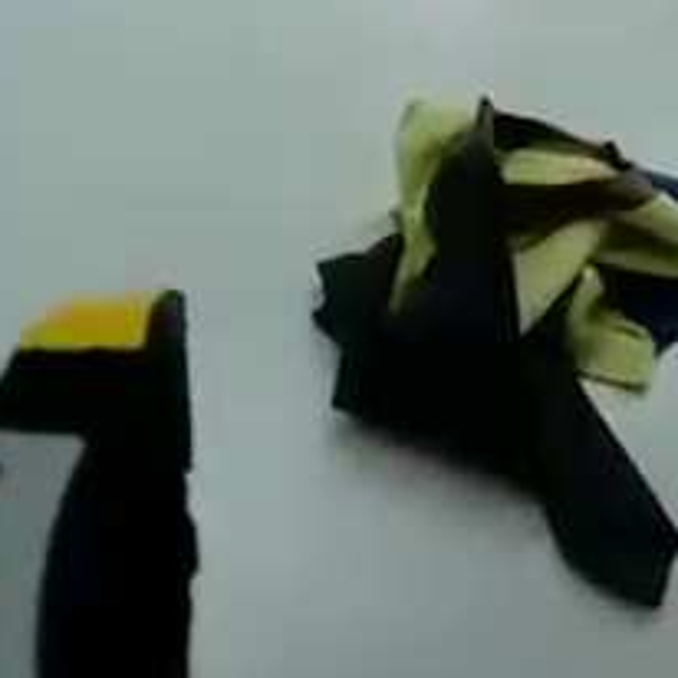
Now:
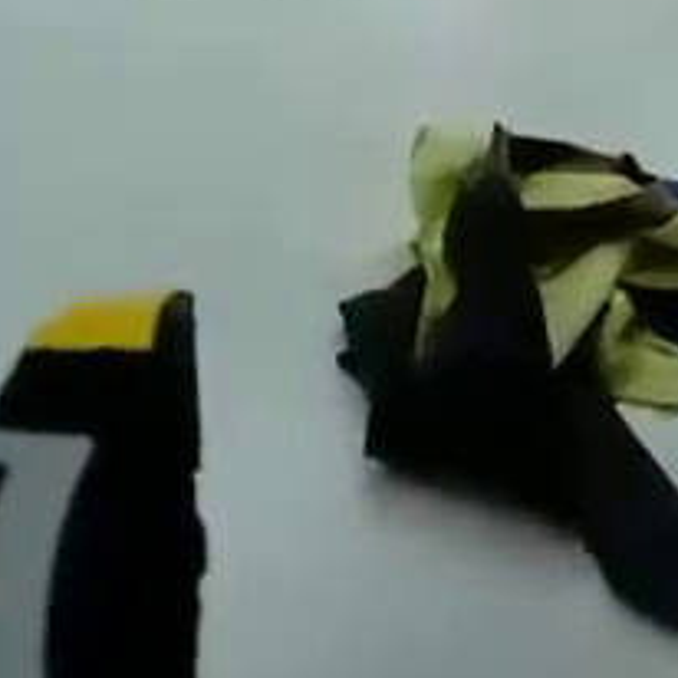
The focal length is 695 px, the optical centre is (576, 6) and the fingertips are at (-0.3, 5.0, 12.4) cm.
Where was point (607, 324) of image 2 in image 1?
[576, 299]
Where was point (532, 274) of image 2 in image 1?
[508, 243]
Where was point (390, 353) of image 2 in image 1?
[364, 311]
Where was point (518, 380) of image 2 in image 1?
[490, 348]
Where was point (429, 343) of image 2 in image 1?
[403, 301]
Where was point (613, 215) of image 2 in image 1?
[590, 194]
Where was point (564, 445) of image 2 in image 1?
[530, 415]
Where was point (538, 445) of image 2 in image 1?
[503, 412]
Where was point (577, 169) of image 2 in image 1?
[559, 150]
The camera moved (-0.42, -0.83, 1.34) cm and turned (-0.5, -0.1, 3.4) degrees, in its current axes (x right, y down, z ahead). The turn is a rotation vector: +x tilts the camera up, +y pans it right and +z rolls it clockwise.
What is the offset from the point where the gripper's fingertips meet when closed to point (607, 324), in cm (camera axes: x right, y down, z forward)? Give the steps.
In image 1: (576, 299)
Lens distortion: too large to triangulate
Estimated depth ≈ 26.4 cm
Right of the camera ≈ 1.2 cm
Down from the camera ≈ 13.1 cm
Offset = (right, down, depth) − fingertips = (1.2, 13.1, 26.4) − (-0.3, 5.0, 12.4) = (1.5, 8.1, 14.0) cm
Would closing now pinch that exact spot? no
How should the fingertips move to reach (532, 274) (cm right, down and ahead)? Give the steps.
In image 1: (508, 243)
Lens distortion: too large to triangulate
Estimated depth ≈ 23.4 cm
Right of the camera ≈ -1.6 cm
Down from the camera ≈ 9.5 cm
Offset = (right, down, depth) − fingertips = (-1.6, 9.5, 23.4) − (-0.3, 5.0, 12.4) = (-1.3, 4.5, 11.0) cm
Would closing now pinch that exact spot? no
